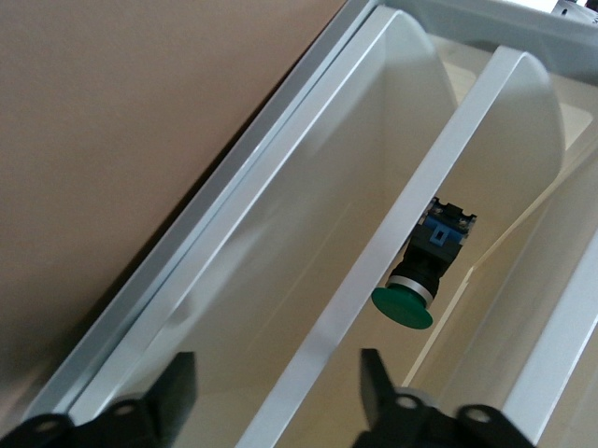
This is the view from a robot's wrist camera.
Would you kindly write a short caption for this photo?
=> Robot gripper above a divided bin
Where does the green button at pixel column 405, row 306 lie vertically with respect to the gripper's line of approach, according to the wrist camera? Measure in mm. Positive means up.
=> 11
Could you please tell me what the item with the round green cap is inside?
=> A compartment of the white bin
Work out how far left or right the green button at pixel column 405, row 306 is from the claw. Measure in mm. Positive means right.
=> 71
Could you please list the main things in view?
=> Push button, divided white bin, black gripper fingers, brown surface
